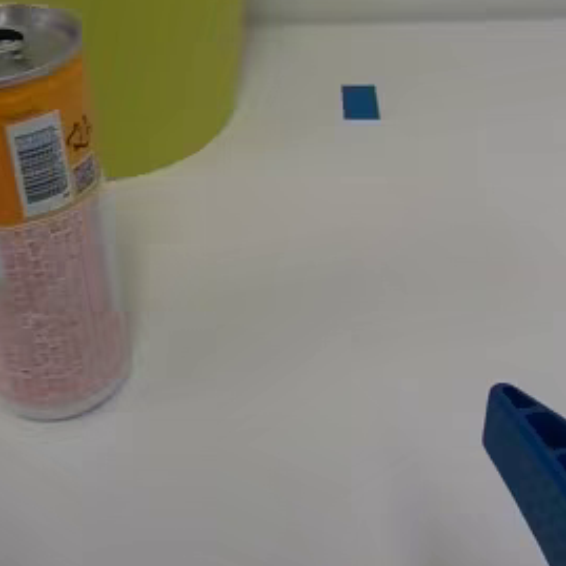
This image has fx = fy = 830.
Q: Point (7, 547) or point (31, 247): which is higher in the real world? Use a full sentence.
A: Of point (7, 547) and point (31, 247), point (31, 247) is higher.
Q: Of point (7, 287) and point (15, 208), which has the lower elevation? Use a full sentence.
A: Of point (7, 287) and point (15, 208), point (7, 287) is lower.
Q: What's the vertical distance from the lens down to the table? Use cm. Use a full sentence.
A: The camera is 22.8 cm above the table.
